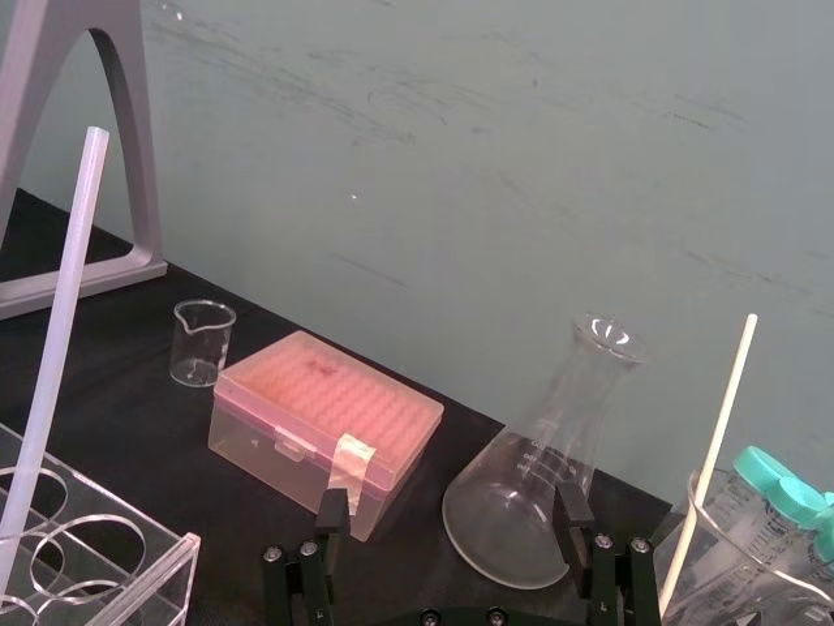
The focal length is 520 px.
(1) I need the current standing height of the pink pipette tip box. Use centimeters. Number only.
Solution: 5.6
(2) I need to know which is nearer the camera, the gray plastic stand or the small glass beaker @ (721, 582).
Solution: small glass beaker
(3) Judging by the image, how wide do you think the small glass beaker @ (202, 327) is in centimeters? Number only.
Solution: 3.5
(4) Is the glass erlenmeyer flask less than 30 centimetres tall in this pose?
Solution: yep
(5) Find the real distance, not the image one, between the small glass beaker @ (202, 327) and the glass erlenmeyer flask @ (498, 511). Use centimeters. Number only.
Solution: 21.6
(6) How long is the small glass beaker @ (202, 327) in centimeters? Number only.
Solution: 6.0
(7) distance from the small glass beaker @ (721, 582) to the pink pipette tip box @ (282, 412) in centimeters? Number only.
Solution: 23.3
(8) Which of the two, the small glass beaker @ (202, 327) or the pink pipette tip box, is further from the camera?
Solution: small glass beaker
